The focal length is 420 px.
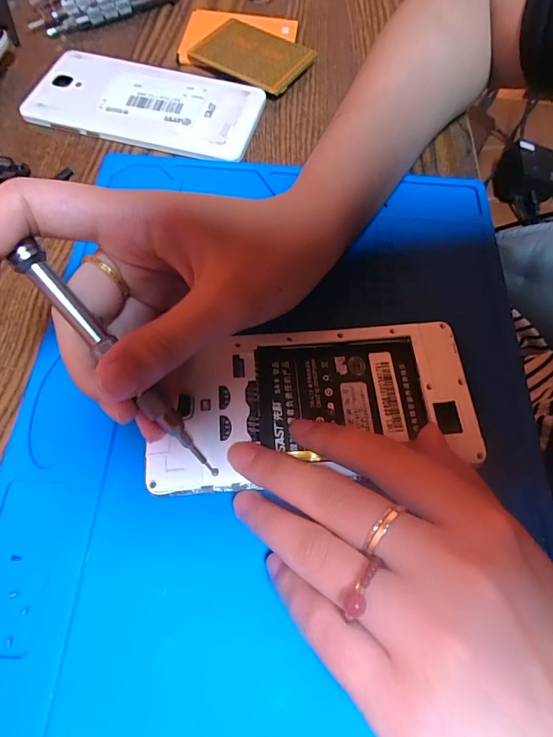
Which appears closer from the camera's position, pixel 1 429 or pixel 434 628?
pixel 434 628

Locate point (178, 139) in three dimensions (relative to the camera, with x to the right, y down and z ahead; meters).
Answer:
(-0.060, -0.140, 0.258)

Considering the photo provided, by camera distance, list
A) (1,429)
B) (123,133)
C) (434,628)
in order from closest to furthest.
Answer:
1. (434,628)
2. (1,429)
3. (123,133)

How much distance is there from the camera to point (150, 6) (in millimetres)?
329

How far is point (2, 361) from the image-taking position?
196mm

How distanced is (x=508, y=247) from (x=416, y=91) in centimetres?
36.3

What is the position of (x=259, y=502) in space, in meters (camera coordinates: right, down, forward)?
(-0.006, 0.050, 0.154)

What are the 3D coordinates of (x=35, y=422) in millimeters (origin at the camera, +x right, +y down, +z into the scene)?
(-104, 24, 182)

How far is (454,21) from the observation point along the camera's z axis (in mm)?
225

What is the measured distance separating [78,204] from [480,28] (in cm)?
24.1

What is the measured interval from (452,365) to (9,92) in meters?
0.33

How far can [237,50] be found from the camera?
0.968 ft

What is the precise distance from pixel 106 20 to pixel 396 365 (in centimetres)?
33.9

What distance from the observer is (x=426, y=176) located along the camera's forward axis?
0.25m

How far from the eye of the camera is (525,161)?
2.137 ft

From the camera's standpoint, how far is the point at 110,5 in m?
0.32

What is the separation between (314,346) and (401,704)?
133 millimetres

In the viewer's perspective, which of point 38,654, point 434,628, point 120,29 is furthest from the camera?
point 120,29

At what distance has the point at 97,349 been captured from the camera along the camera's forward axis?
5.83 inches

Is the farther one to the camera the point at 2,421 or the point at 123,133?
the point at 123,133

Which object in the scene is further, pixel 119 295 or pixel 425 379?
pixel 425 379

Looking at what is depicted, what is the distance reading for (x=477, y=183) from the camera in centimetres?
25.2

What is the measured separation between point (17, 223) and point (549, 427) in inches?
16.10
